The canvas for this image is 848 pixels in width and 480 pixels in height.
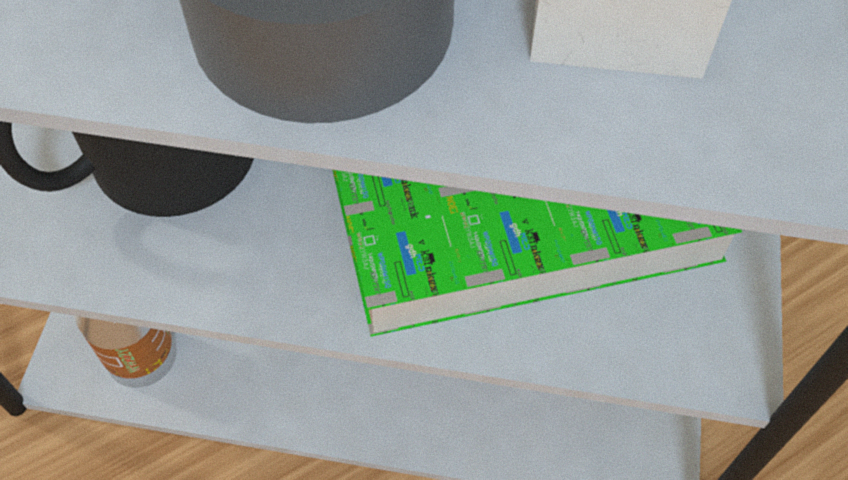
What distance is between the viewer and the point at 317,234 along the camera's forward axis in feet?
1.64

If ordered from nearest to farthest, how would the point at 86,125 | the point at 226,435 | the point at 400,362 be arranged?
1. the point at 86,125
2. the point at 400,362
3. the point at 226,435

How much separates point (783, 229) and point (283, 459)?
383mm

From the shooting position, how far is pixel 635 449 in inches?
23.83

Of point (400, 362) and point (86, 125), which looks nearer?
point (86, 125)

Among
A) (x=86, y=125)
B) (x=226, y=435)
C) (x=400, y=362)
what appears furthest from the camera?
(x=226, y=435)

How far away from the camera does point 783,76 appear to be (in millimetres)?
346

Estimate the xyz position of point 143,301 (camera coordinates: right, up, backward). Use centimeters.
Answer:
(-13.8, -3.0, -47.8)

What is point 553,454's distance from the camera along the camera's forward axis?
603 millimetres

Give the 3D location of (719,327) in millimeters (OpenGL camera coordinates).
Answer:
(143, -42, -472)

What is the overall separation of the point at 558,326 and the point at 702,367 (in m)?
0.07

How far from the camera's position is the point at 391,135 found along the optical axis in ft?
1.09

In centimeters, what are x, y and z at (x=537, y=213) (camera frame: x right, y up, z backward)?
(5.5, 1.3, -47.1)

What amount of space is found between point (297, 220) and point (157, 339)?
154 mm

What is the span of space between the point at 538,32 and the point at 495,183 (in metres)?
0.06

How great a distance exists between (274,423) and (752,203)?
1.245 ft

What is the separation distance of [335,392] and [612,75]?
1.123 ft

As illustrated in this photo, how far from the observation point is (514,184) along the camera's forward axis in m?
0.32

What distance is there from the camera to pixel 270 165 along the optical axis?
0.52 m

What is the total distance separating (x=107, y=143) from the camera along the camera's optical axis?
0.45 m

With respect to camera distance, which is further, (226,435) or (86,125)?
(226,435)

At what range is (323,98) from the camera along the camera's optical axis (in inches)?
12.72
